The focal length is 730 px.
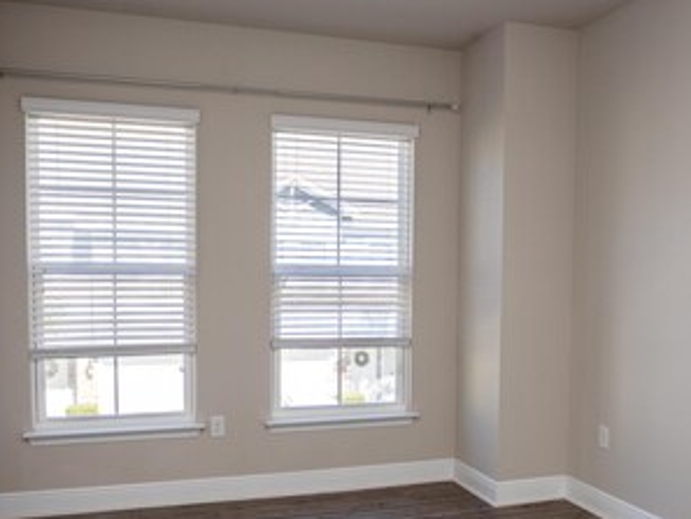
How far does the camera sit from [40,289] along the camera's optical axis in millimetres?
4006

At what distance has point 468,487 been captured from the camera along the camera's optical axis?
438 cm

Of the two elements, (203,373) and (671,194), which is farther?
(203,373)

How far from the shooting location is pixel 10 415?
3.92 metres

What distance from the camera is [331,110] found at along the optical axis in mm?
4452

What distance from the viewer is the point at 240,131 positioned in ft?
14.1

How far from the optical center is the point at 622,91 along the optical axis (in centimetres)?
387

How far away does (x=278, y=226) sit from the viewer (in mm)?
4368

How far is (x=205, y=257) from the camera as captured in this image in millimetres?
4224

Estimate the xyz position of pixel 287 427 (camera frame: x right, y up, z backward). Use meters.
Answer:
(-0.34, -1.01, -4.31)

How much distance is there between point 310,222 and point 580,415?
1960mm

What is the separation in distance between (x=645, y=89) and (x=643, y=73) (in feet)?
0.29

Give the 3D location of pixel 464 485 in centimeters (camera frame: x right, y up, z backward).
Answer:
(75, -142, -443)

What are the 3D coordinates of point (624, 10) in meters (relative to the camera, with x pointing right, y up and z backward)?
(1.47, 1.29, -3.87)

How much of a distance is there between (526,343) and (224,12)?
8.13 feet

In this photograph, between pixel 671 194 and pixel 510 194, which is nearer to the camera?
pixel 671 194

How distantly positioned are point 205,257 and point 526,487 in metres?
2.29

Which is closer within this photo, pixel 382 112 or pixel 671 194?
pixel 671 194

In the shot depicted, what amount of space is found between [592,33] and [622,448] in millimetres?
2299

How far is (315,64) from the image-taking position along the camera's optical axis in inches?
175

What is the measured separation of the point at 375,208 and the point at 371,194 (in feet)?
0.29
